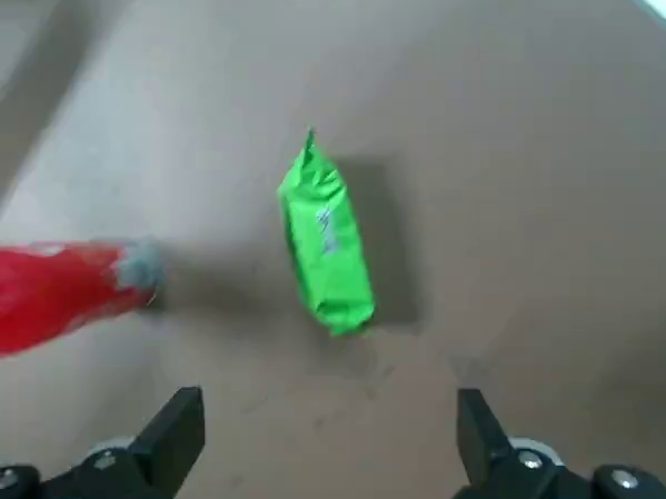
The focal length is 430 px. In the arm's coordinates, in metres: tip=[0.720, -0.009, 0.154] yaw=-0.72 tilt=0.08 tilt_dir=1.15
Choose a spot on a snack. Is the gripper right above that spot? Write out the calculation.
Snack: at (325, 241)
Where the gripper would land: (348, 327)
Gap right in the picture ≈ -0.013 m
Gap up in the picture ≈ 0.051 m
Picture right, in the arm's axes = (cos(yaw), sin(yaw)) = (cos(-0.72), sin(-0.72)) = (0.752, -0.659)
Picture up, in the arm's axes = (-sin(yaw), cos(yaw)) = (0.659, 0.752)
Move = gap right · picture right + gap up · picture up = -0.013 · (0.752, -0.659) + 0.051 · (0.659, 0.752) = (0.024, 0.047) m
Target = tip + move = (0.720, -0.009) + (0.024, 0.047) = (0.744, 0.038) m
Distance to move = √(0.024² + 0.047²) = 0.053 m
Lined up (within 0.02 m)? 0.053 ≥ 0.02, so no
